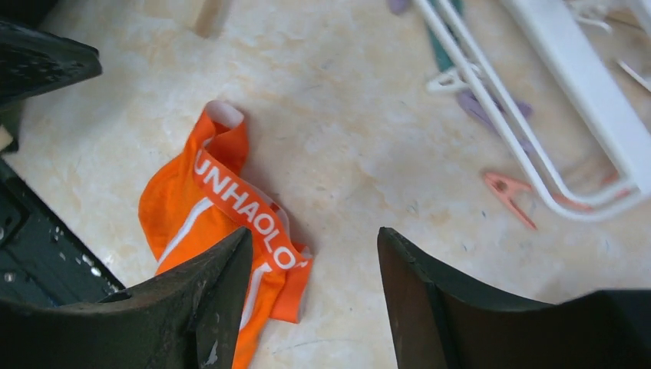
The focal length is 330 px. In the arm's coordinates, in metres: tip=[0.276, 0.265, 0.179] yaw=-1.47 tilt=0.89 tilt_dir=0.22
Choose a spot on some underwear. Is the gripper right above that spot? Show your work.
Underwear: at (199, 201)
Going straight down, the gripper lands at: (343, 210)
Gap right in the picture ≈ -0.116 m
Gap up in the picture ≈ 0.009 m
Picture right, in the arm's axes = (cos(yaw), sin(yaw)) = (cos(-1.47), sin(-1.47)) = (0.101, -0.995)
Picture up, in the arm's axes = (-sin(yaw), cos(yaw)) = (0.995, 0.101)
Move = gap right * picture right + gap up * picture up = -0.116 * (0.101, -0.995) + 0.009 * (0.995, 0.101) = (-0.003, 0.116) m
Goal = tip + move = (0.276, 0.265) + (-0.003, 0.116) = (0.273, 0.381) m
Distance to move = sqrt((-0.003)^2 + 0.116^2) = 0.116 m
Lined up (within 0.02 m)? 0.116 >= 0.02, so no
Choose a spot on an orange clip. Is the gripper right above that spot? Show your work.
Orange clip: at (505, 186)
Going straight down, the gripper lands at: (343, 210)
Gap right in the picture ≈ 0.139 m
Gap up in the picture ≈ 0.023 m
Picture right, in the arm's axes = (cos(yaw), sin(yaw)) = (cos(-1.47), sin(-1.47)) = (0.101, -0.995)
Picture up, in the arm's axes = (-sin(yaw), cos(yaw)) = (0.995, 0.101)
Move = gap right * picture right + gap up * picture up = 0.139 * (0.101, -0.995) + 0.023 * (0.995, 0.101) = (0.037, -0.136) m
Goal = tip + move = (0.276, 0.265) + (0.037, -0.136) = (0.313, 0.129) m
Distance to move = sqrt(0.037^2 + (-0.136)^2) = 0.141 m
Lined up (within 0.02 m)? 0.141 >= 0.02, so no
